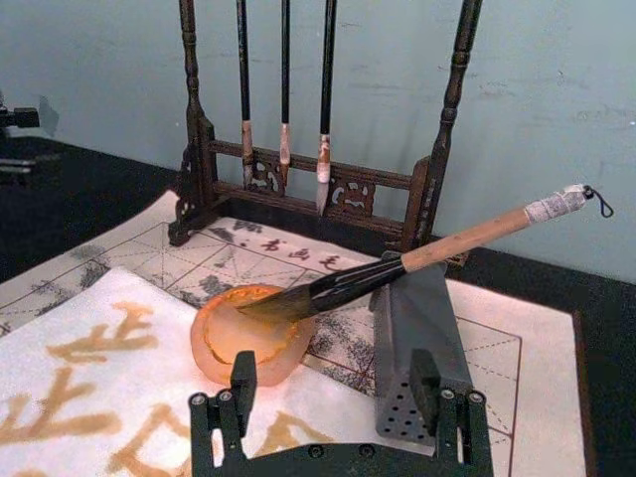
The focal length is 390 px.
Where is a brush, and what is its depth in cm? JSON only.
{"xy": [301, 302], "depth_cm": 28.6}
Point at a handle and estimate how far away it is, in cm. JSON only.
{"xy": [566, 201], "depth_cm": 22.2}
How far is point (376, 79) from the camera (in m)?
0.430
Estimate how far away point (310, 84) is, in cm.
46.7
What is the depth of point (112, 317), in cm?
32.6
